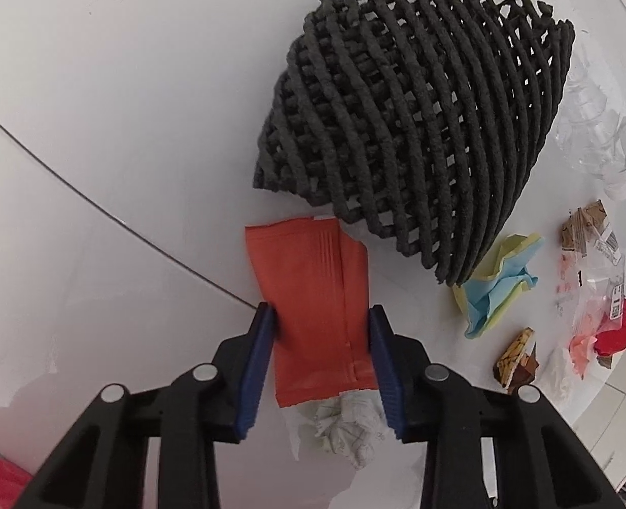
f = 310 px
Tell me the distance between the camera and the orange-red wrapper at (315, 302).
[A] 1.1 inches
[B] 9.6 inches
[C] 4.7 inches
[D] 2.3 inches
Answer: [C] 4.7 inches
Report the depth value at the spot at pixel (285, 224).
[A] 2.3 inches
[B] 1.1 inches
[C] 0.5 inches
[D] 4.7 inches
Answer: [D] 4.7 inches
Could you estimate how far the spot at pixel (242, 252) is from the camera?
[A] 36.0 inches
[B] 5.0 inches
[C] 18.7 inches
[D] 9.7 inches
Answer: [B] 5.0 inches
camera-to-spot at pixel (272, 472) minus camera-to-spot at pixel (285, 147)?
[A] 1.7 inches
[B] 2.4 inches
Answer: [B] 2.4 inches
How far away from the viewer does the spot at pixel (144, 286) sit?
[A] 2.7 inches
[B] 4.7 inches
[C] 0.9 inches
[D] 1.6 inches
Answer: [B] 4.7 inches
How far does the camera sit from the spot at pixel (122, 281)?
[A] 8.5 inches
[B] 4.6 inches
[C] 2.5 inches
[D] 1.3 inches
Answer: [B] 4.6 inches
